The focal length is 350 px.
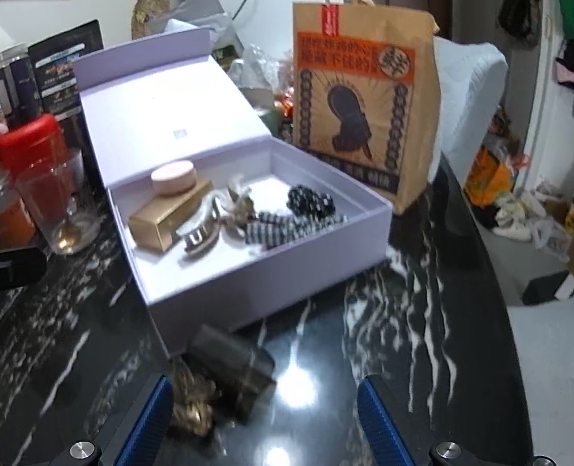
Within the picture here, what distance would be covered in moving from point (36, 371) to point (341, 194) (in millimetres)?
342

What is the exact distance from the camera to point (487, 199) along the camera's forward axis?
1730 millimetres

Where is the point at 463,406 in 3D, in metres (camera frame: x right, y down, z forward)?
(0.125, 0.115, 0.198)

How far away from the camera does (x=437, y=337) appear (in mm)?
249

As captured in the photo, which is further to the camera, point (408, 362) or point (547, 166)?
point (547, 166)

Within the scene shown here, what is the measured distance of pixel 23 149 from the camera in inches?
13.85

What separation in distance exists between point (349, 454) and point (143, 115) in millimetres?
454

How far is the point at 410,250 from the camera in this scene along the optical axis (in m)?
0.340

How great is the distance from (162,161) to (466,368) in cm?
38.3

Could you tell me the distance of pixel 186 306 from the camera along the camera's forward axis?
22.9 centimetres

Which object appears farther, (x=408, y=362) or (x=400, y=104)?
(x=400, y=104)

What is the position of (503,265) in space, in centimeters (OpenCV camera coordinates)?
(101.4, 11.3, 140.4)

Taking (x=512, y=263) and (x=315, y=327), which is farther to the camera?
(x=512, y=263)

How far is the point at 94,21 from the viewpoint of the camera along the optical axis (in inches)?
16.25

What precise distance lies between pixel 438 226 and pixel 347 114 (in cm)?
16.1

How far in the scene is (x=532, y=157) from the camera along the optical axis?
1.589 meters

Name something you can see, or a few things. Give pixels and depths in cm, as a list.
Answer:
- gold-brown trinket (191, 403): 18.8 cm

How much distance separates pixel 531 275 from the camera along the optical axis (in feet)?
4.385
